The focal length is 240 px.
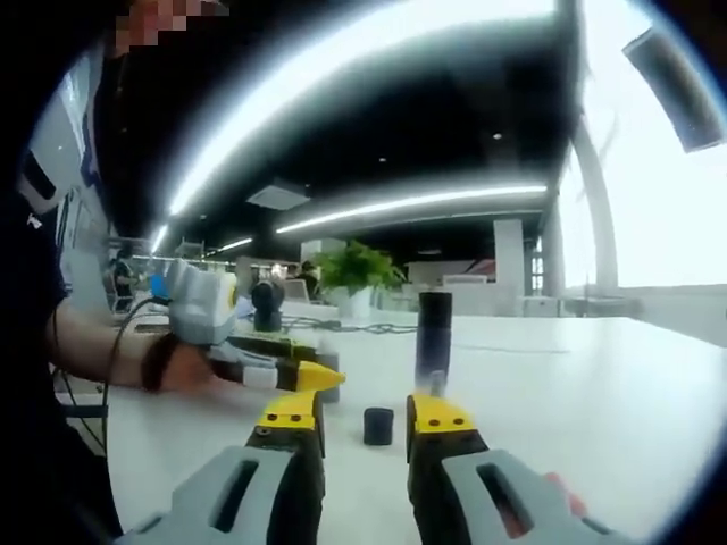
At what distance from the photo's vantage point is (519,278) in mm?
4415

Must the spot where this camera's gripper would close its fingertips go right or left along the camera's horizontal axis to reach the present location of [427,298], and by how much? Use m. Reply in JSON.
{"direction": "right", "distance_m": 0.039}

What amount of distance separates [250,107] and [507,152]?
309.7 cm

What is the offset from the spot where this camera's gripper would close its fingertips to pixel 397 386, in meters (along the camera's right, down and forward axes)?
(0.019, 0.081, 0.158)

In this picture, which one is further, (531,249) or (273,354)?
(531,249)

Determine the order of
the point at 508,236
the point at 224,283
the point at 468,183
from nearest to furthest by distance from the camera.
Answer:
the point at 224,283 < the point at 468,183 < the point at 508,236

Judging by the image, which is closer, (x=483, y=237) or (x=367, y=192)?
(x=367, y=192)

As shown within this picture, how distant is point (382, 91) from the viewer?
177.5cm

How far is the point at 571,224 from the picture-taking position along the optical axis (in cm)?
248.9

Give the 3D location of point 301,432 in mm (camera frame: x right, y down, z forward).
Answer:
(-25, 53, 69)

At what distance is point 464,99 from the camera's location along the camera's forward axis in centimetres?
175.5

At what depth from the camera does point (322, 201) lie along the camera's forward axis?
162.35 inches

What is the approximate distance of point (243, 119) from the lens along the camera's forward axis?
6.265 ft

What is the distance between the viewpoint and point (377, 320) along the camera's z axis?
0.910m

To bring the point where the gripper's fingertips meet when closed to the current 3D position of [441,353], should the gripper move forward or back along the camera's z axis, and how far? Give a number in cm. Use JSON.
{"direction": "forward", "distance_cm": 8.5}

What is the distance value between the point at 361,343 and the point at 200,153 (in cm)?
339.1

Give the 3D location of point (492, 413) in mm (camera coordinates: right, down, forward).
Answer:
(118, 134, 192)

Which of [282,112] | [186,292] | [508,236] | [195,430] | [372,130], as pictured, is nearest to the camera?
[195,430]

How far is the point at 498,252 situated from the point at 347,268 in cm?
466.7

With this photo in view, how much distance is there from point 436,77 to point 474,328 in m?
2.130

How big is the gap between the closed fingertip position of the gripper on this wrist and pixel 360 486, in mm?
77

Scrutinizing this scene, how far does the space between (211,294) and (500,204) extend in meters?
4.851

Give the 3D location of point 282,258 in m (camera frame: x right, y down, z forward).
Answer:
(-1.888, -0.437, 4.744)

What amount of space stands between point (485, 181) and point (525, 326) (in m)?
3.307

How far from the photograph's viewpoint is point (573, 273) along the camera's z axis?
256.6 cm

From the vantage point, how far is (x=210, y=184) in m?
3.062

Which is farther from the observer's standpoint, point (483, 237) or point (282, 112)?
point (483, 237)
